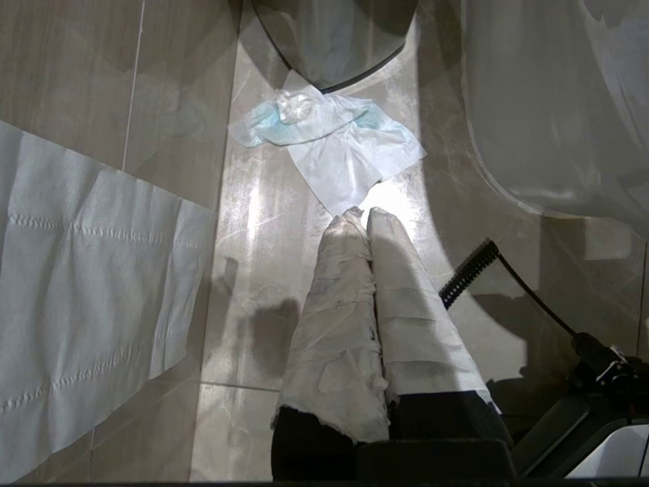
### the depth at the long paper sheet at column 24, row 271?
around 13.0 cm

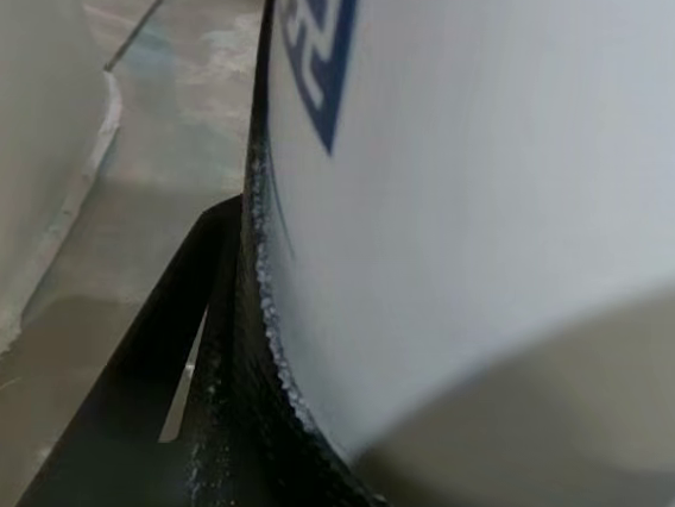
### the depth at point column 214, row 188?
around 31.5 cm

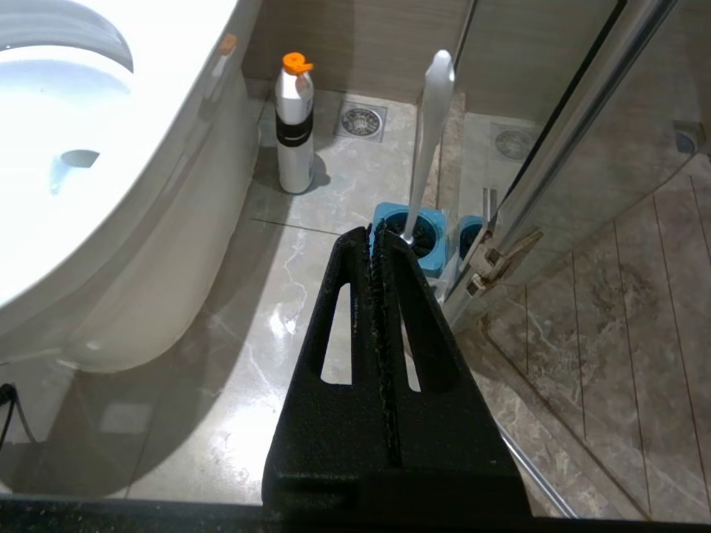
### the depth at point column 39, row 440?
around 65.3 cm

